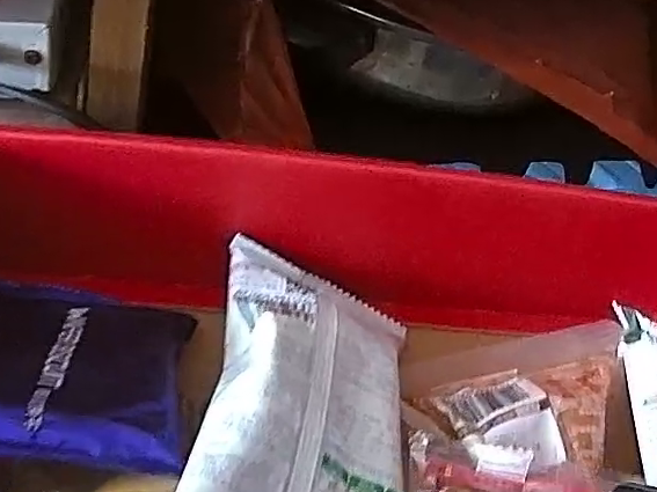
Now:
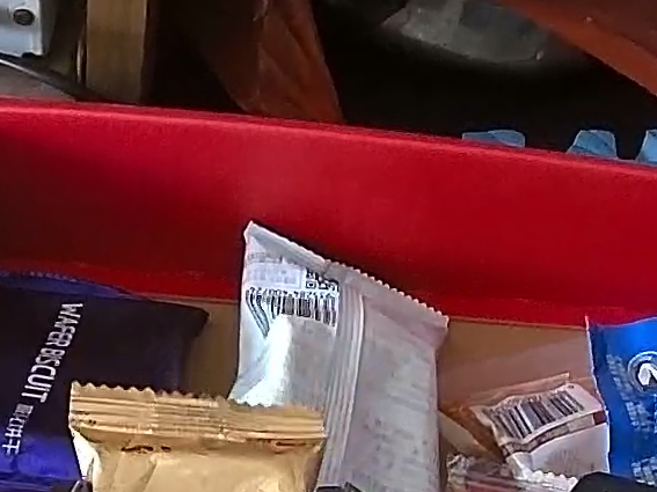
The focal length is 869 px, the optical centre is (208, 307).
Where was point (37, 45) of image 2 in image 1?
[44, 82]
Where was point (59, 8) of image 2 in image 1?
[64, 49]
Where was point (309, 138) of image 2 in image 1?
[288, 164]
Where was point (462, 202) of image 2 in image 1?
[421, 220]
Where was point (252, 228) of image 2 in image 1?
[238, 240]
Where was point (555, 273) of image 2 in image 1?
[505, 285]
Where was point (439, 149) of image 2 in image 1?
[400, 173]
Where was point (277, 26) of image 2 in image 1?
[257, 68]
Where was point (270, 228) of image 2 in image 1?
[254, 241]
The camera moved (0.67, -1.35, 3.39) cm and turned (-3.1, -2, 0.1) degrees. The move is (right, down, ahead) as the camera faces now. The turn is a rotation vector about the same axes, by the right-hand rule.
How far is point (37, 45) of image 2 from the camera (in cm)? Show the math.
Match in image 1: (44, 82)
Lens distortion: too large to triangulate
Depth by eye ≈ 28.9 cm
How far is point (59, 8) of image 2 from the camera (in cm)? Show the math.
Match in image 1: (64, 49)
Lens distortion: too large to triangulate
Depth by eye ≈ 29.2 cm
